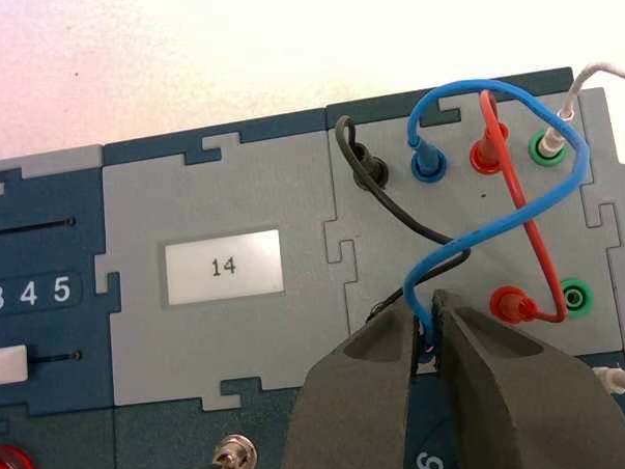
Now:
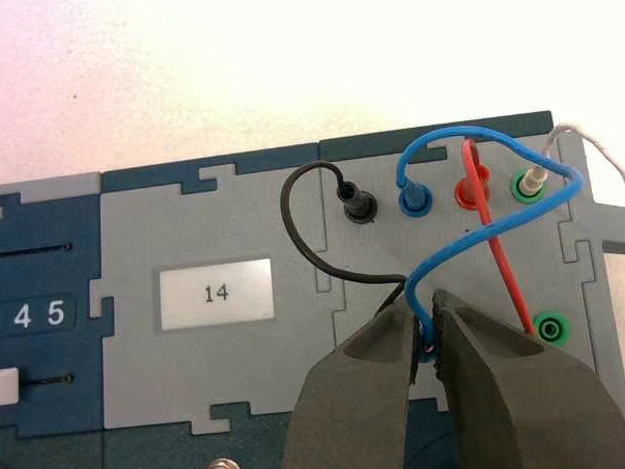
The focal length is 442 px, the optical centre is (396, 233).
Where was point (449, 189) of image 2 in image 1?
[464, 152]
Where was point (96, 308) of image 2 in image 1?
[102, 284]
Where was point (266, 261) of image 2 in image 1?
[274, 233]
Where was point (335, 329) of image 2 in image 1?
[347, 301]
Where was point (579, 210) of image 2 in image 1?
[603, 171]
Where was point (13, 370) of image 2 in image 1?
[21, 348]
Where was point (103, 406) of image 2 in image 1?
[112, 382]
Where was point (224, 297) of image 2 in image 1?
[231, 270]
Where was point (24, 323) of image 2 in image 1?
[30, 300]
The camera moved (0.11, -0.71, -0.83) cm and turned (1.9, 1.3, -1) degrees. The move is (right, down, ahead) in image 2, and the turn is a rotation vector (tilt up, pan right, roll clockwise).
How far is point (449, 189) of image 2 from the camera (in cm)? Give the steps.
In image 1: (464, 152)
Lens distortion: small
With the camera's turn undone = (464, 152) rotated by (-1.9, -1.3, 1) degrees = (455, 168)
Parallax in y = 168 - 189 = -21 px
Pixels from centre = 168 - 233 = -65 px
Depth = (focal length × move down - pixels from centre × move ahead) / parallax = (442 × (-0.71) - (-65) × (-0.83)) / (-21) = (-313.82 - 53.95) / (-21) = -367.77 / (-21) = 17.5 cm
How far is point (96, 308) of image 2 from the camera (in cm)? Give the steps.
In image 1: (102, 284)
Lens distortion: small
With the camera's turn undone = (102, 284) rotated by (-1.9, -1.3, 1) degrees = (85, 294)
Parallax in y = 294 - 308 = -14 px
Pixels from centre = 294 - 233 = 61 px
Depth = (focal length × move down - pixels from centre × move ahead) / parallax = (442 × (-0.71) - 61 × (-0.83)) / (-14) = (-313.82 - (-50.63)) / (-14) = -263.19 / (-14) = 18.8 cm
